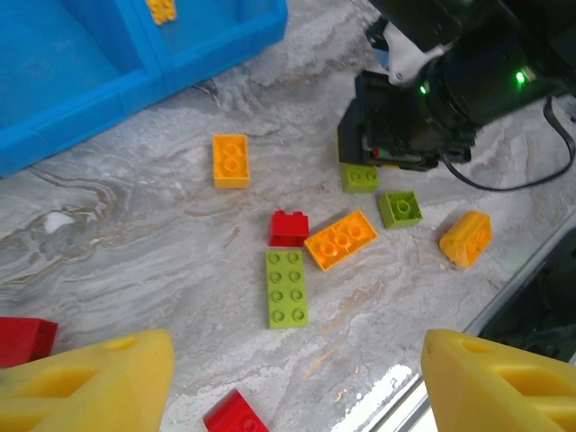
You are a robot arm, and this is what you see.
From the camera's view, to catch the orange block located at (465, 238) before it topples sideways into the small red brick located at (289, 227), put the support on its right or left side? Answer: left
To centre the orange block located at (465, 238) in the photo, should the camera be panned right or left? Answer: right
